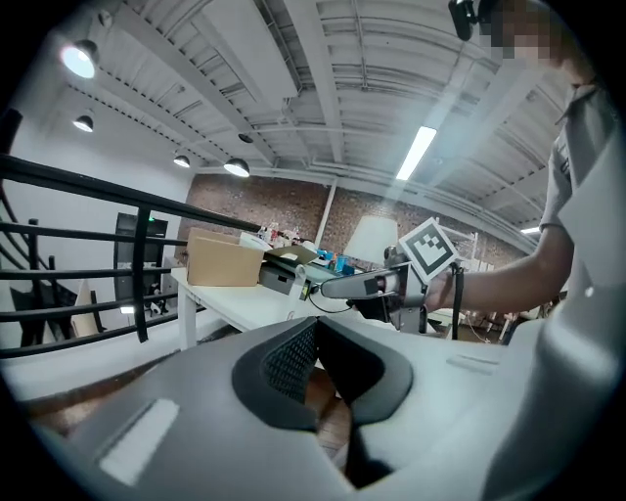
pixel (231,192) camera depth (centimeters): 412.8
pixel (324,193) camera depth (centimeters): 345.0
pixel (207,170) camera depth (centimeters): 435.6
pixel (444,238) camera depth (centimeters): 15.5
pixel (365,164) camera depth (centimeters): 307.5
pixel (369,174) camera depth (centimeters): 286.9
